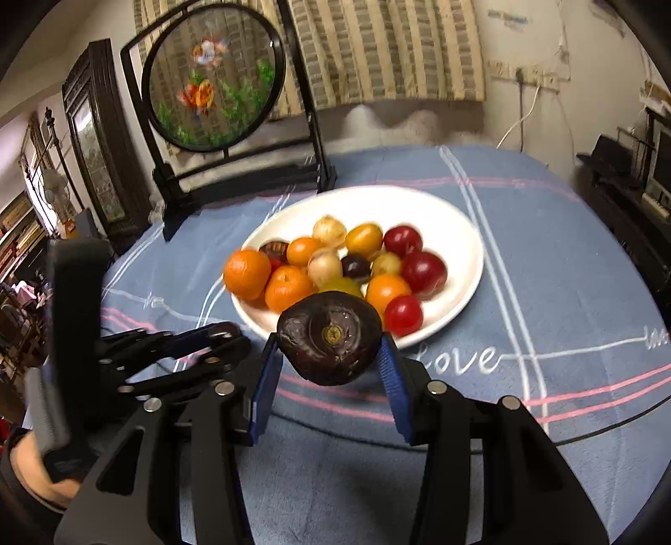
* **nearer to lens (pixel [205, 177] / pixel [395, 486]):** pixel [395, 486]
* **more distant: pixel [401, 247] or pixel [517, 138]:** pixel [517, 138]
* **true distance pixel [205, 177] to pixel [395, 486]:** 143 cm
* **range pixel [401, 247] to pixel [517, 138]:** 95 cm
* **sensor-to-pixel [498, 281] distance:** 21 cm
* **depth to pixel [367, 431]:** 15 cm
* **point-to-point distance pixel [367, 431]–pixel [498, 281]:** 18 cm
